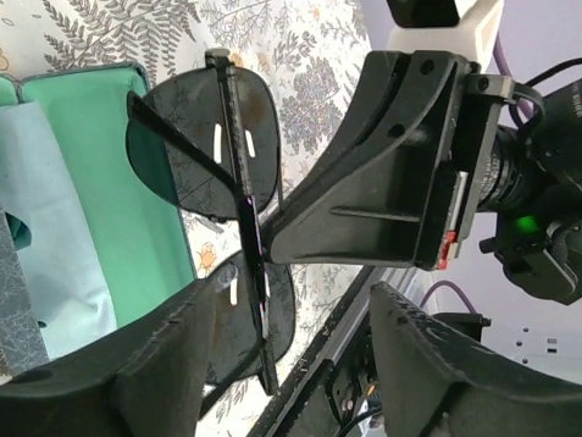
(1) Give the horizontal offset in the image from the fingertips to the light blue cloth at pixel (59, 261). Give it in cm.
Solution: 12.3 centimetres left.
(2) Estimate depth: the light blue cloth. Give it in cm.
Solution: 24.9 centimetres.
